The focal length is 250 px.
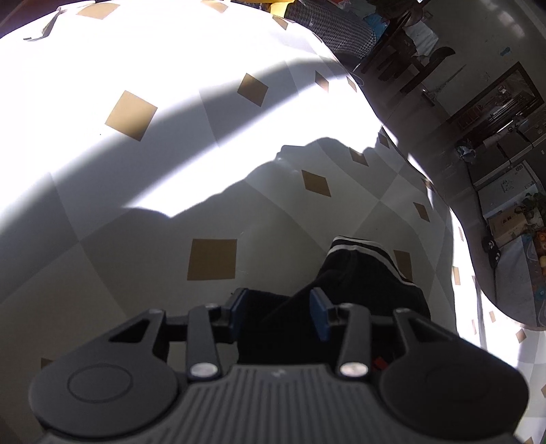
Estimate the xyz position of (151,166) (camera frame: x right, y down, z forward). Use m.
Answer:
(-0.117, -0.064, 0.206)

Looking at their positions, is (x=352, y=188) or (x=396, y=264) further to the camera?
(x=352, y=188)

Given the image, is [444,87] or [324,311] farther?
[444,87]

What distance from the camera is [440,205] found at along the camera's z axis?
1.674 feet

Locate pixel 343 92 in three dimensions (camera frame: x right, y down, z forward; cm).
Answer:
(13.4, -29.9, 45.8)

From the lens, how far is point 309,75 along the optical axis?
386 millimetres

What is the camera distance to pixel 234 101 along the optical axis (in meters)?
0.281

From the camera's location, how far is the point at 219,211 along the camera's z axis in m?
0.236

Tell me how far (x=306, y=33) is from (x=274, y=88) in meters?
0.272

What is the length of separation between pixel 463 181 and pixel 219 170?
293.7cm

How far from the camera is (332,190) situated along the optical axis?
0.326m

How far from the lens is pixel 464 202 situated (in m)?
1.922

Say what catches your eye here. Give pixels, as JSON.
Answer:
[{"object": "striped cuff", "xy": [358, 244]}, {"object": "cloth", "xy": [364, 279]}]

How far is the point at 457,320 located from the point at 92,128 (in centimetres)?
59.1

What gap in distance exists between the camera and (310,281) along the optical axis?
0.225 m

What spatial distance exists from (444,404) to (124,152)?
0.256m

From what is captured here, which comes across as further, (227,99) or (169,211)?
(227,99)

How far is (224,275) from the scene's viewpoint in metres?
0.207
